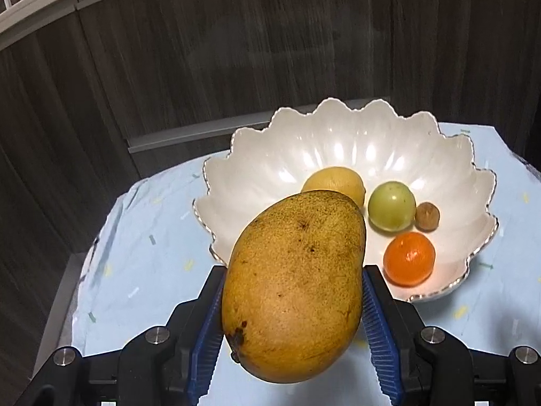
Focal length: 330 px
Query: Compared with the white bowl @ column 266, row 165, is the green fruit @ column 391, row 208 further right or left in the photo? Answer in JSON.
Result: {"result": "right"}
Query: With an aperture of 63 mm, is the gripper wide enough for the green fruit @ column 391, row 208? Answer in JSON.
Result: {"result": true}
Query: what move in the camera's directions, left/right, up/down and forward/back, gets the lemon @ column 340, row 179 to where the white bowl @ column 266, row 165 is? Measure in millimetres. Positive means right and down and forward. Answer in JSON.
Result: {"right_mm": -76, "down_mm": -19, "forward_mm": 74}
